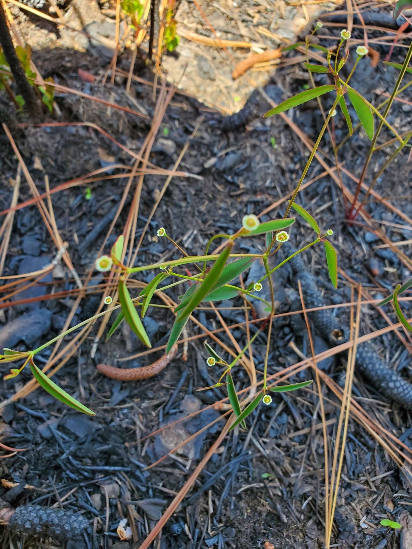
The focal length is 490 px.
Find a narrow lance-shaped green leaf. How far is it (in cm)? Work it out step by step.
Location: (206, 283)
Edge pixels: (180, 321), (232, 241)
Span in the image = √((232 - 180)² + (321 - 241)²) = 95 px
True span ≈ 4.8 cm
Depth = focal length · true span / span in the image = 490 · 4.8 / 95 = 24.8 cm
